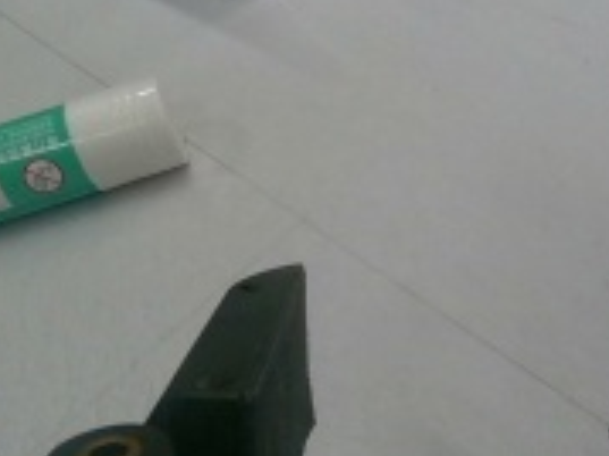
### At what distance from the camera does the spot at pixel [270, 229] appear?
About 20.1 cm from the camera.

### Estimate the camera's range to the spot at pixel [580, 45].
It's 22.4 cm away.

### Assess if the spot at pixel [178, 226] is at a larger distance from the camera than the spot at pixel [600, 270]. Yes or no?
Yes

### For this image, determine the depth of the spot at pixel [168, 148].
About 21.1 cm from the camera.

